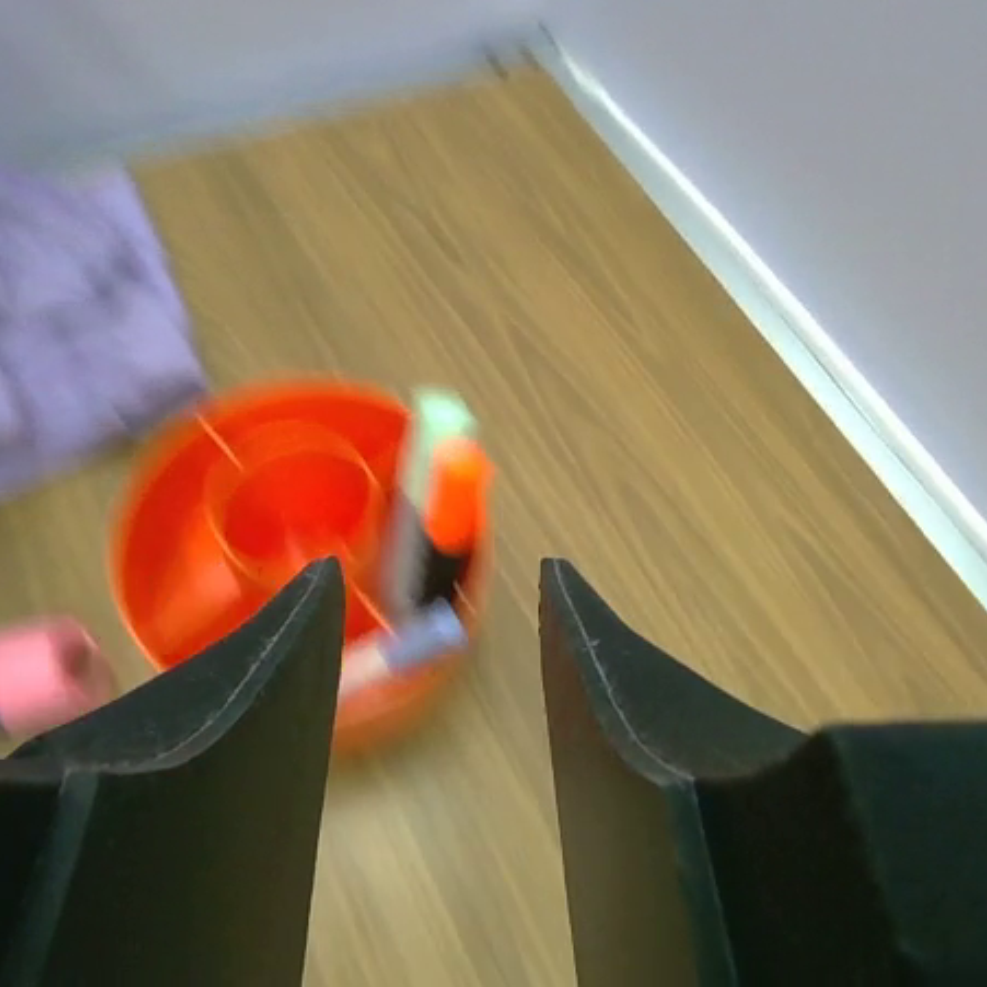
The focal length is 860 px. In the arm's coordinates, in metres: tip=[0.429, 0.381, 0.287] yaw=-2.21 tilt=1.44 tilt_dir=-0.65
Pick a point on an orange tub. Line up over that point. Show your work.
Orange tub: pixel (272, 478)
Going straight down, the gripper lands at: (405, 838)
Gap right in the image ~ -0.059 m
Gap up in the image ~ 0.118 m
Image right, in the arm's axes = (cos(yaw), sin(yaw)) = (cos(-2.21), sin(-2.21)) = (-0.597, -0.803)
Image up, in the arm's axes = (-sin(yaw), cos(yaw)) = (0.803, -0.597)
Move = gap right * image right + gap up * image up = -0.059 * (-0.597, -0.803) + 0.118 * (0.803, -0.597) = (0.130, -0.023) m
Target = tip + move = (0.429, 0.381) + (0.130, -0.023) = (0.559, 0.358) m
Distance to move = sqrt(0.130**2 + (-0.023)**2) = 0.132 m
Lined up before moving (within 0.02 m)? 0.132 >= 0.02, so no
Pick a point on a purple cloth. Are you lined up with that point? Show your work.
Purple cloth: pixel (14, 340)
Going straight down, the gripper lands at: (405, 838)
Gap right in the image ~ -0.216 m
Gap up in the image ~ 0.237 m
Image right, in the arm's axes = (cos(yaw), sin(yaw)) = (cos(-2.21), sin(-2.21)) = (-0.597, -0.803)
Image up, in the arm's axes = (-sin(yaw), cos(yaw)) = (0.803, -0.597)
Move = gap right * image right + gap up * image up = -0.216 * (-0.597, -0.803) + 0.237 * (0.803, -0.597) = (0.319, 0.032) m
Target = tip + move = (0.429, 0.381) + (0.319, 0.032) = (0.748, 0.413) m
Distance to move = sqrt(0.319**2 + 0.032**2) = 0.321 m
Lined up (within 0.02 m)? 0.321 >= 0.02, so no
